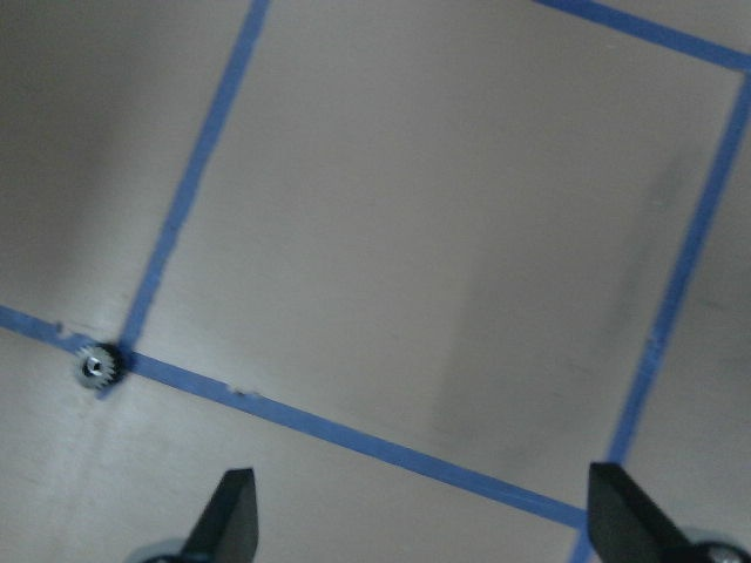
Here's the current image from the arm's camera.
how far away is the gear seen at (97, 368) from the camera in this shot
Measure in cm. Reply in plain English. Maybe 26.7 centimetres.
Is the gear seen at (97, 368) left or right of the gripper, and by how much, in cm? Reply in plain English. Around 15.0 centimetres left.
